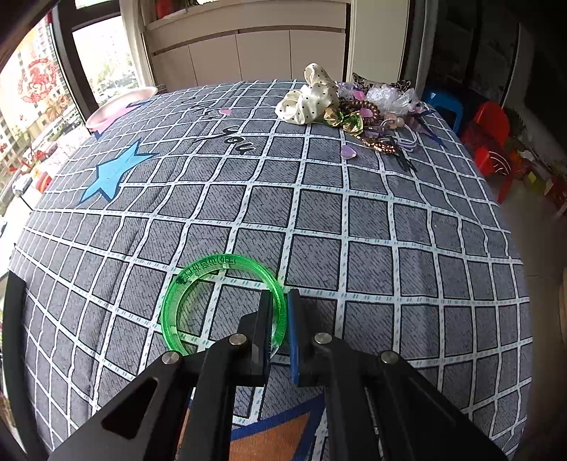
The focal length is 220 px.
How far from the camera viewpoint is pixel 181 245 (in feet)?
0.50

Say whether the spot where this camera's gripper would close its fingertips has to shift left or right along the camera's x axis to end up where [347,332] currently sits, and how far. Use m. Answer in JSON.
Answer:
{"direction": "right", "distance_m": 0.040}

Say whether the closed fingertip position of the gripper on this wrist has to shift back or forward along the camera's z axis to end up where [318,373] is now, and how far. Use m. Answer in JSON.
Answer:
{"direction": "back", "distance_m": 0.065}

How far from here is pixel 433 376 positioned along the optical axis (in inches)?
3.65

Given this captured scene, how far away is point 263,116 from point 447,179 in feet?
0.79

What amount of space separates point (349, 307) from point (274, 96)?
315 mm

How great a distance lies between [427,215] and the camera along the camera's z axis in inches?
6.20

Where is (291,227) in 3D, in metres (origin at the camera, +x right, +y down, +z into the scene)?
(0.010, -0.010, 0.155)

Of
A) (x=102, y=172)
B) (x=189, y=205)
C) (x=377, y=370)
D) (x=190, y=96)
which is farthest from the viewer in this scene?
(x=190, y=96)

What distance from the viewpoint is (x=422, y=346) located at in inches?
4.13

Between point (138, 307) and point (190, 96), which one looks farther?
point (190, 96)

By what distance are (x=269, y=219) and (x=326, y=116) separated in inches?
6.08

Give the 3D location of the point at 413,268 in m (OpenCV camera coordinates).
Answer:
(0.096, 0.019, 0.133)

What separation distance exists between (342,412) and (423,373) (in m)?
0.10

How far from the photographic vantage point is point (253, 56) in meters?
0.85

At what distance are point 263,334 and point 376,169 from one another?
0.599 ft

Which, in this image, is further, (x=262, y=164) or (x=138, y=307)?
(x=262, y=164)

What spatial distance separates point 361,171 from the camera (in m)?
0.18

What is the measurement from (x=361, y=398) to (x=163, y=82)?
5.170 ft

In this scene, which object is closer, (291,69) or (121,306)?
(121,306)

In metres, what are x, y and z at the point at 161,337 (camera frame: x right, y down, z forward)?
(-0.075, 0.061, 0.117)

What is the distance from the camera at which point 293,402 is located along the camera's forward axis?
0.10 metres

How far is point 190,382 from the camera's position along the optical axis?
0.203 ft

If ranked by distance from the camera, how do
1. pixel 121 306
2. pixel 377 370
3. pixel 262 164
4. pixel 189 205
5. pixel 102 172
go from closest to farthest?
1. pixel 377 370
2. pixel 121 306
3. pixel 189 205
4. pixel 262 164
5. pixel 102 172

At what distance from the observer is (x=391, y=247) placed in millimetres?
143

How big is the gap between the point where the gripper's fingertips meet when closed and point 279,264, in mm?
25

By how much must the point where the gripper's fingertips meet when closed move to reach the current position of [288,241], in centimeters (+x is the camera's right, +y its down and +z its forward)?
(0.7, -3.7, 2.0)
